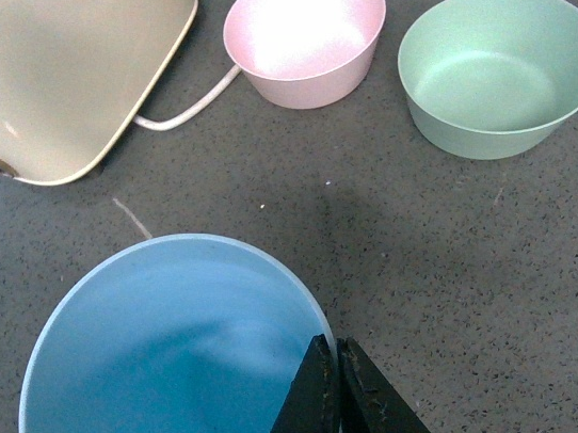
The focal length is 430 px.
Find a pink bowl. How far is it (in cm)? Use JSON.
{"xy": [304, 38], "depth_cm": 34.2}
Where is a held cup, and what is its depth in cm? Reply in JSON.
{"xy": [155, 375], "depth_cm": 14.7}
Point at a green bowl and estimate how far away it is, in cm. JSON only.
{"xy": [501, 71], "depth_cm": 29.8}
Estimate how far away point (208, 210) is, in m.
0.308
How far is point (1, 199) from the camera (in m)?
0.353
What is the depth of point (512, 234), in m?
0.260
